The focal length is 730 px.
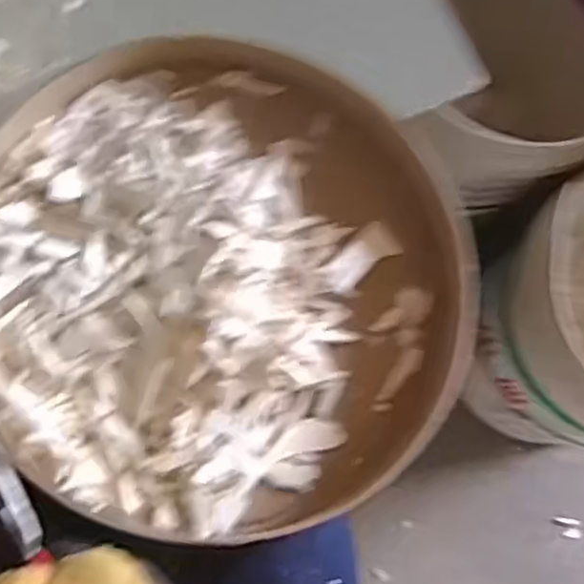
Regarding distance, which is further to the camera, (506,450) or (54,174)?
(506,450)

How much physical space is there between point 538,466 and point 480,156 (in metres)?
0.42

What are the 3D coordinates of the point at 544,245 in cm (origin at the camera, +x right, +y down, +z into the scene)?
(23.7, -4.4, 73.3)

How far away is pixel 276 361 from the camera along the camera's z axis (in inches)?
16.90

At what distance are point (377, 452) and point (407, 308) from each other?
91 mm

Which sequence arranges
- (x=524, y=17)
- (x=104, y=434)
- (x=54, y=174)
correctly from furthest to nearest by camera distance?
1. (x=524, y=17)
2. (x=54, y=174)
3. (x=104, y=434)

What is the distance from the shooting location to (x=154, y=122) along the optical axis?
0.47 metres

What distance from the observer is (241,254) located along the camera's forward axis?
44.4 centimetres

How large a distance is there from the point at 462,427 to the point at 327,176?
0.57m

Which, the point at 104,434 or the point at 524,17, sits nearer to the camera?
the point at 104,434

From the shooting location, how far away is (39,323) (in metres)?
0.43

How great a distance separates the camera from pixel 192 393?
422mm

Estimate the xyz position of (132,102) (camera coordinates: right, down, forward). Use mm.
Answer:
(-107, -126, 475)

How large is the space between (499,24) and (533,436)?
0.52m

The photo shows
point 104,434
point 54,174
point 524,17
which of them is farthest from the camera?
point 524,17

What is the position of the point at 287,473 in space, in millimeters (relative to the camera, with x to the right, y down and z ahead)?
(-4, 106, 428)

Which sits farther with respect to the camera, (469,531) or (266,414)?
(469,531)

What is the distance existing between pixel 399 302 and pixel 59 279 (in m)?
0.21

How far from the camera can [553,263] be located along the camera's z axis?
72.6cm

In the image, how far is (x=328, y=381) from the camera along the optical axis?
448 millimetres

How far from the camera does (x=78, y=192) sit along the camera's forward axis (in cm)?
45.1

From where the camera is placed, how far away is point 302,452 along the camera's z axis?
43.6 cm

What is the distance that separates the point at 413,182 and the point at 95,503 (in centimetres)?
27.4
